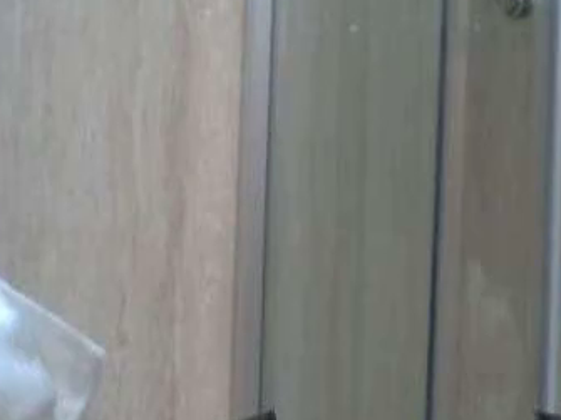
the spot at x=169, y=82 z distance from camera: 30.3 in
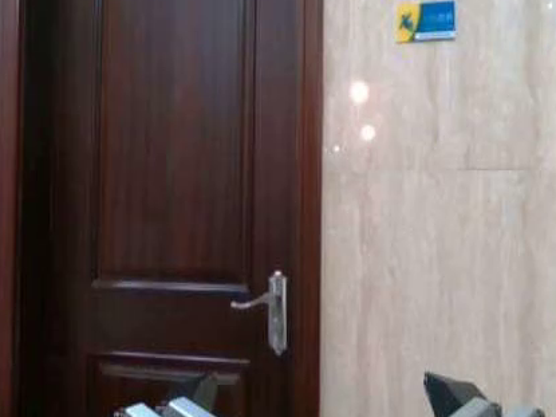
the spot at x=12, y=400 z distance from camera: 42.7 in
